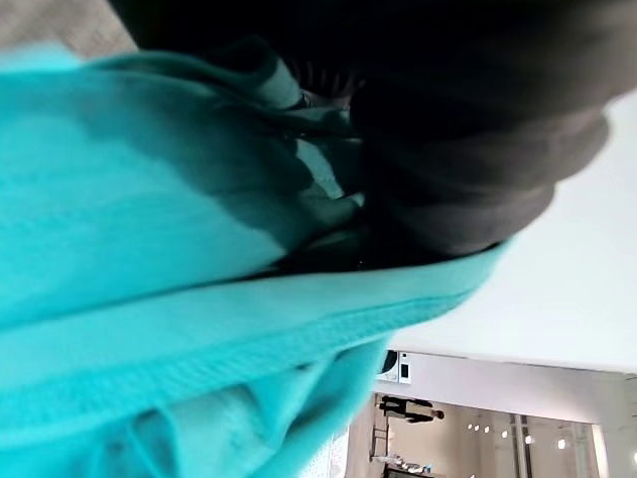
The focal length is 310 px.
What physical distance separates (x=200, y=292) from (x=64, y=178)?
3.5 centimetres

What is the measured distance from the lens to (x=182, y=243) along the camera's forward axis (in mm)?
75

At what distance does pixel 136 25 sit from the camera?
10.4 cm

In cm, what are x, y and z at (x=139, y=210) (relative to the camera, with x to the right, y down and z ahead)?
(-4.0, -0.6, 7.2)

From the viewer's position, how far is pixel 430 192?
7.8 cm

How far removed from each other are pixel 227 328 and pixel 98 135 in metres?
0.050

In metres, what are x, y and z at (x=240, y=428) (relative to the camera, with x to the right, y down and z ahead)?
(-0.019, 0.047, 0.077)

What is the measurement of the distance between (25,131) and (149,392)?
0.187 ft

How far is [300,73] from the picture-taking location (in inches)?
3.90

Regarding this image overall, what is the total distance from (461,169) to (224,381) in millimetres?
72

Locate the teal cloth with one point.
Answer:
(177, 301)

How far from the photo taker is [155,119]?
8.5 cm

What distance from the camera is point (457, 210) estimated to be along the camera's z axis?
0.260ft

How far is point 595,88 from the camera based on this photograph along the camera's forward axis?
0.054 m

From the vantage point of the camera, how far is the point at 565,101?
0.183 ft
